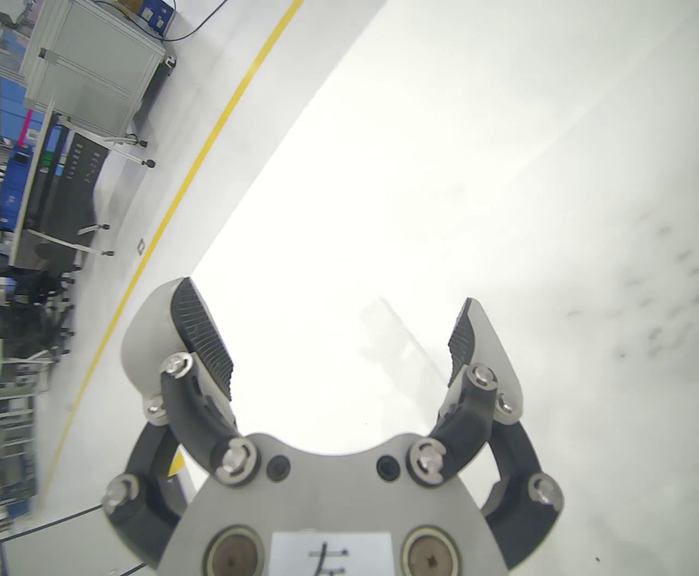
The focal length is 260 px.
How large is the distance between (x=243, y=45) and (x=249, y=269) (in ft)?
6.78

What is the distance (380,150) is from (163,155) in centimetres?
252.2

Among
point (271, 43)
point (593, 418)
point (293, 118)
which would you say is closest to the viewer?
point (593, 418)

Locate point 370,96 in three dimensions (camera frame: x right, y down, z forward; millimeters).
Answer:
(28, -184, 243)

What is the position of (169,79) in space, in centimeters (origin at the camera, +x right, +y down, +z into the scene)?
(-149.3, -182.4, 212.9)

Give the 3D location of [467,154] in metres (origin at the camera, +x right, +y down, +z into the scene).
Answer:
(0.097, -0.103, 0.196)

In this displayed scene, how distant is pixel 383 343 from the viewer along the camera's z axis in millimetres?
225

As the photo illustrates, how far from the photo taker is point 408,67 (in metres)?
0.23

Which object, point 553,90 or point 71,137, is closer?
point 553,90

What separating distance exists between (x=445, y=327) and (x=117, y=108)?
10.904ft

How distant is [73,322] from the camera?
314.2 cm

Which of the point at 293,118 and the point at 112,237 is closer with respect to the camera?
the point at 293,118

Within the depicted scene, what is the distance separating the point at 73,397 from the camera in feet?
9.87

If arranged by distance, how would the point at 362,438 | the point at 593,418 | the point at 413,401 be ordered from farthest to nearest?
the point at 362,438 → the point at 413,401 → the point at 593,418

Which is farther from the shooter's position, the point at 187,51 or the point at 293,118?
the point at 187,51

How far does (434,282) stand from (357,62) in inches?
9.29

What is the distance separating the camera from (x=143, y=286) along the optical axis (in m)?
2.07

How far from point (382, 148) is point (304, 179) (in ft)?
0.29

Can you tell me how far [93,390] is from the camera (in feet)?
8.66

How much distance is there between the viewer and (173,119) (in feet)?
6.58

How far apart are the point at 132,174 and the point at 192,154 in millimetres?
1094

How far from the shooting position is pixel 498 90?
186 millimetres

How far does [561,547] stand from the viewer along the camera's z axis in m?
0.15
